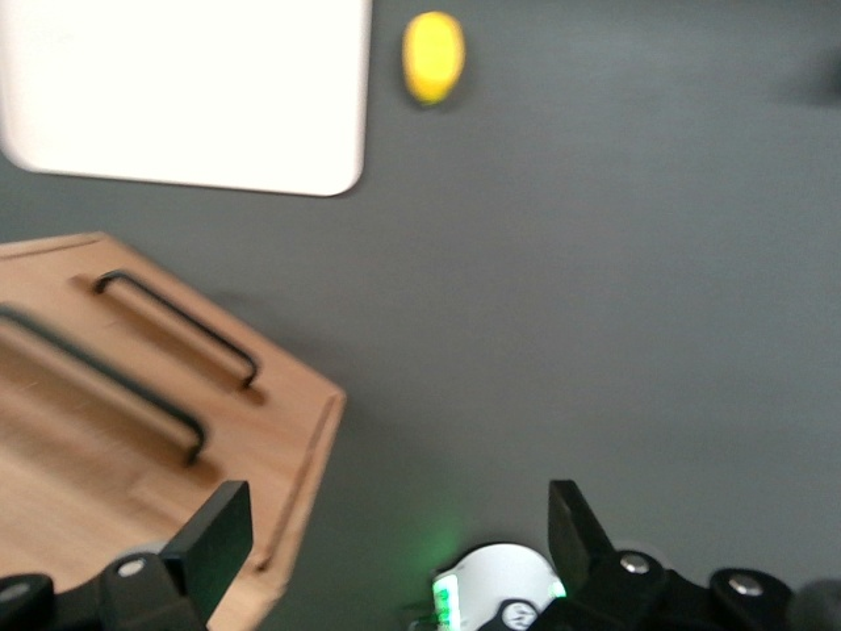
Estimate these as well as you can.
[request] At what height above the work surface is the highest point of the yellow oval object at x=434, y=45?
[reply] About 4.0 cm.
